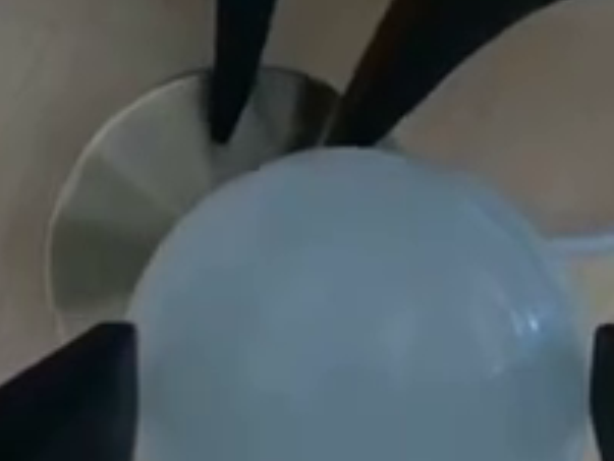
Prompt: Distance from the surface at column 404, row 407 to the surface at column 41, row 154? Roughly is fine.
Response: roughly 163 millimeters

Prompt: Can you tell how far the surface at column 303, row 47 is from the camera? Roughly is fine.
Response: roughly 259 millimeters

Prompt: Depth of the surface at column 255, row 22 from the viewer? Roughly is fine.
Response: roughly 199 millimeters

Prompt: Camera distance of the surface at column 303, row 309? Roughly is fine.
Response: roughly 110 millimeters

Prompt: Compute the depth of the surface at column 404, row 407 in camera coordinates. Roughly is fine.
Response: roughly 110 millimeters

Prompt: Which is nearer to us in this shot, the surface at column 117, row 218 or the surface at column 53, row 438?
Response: the surface at column 53, row 438

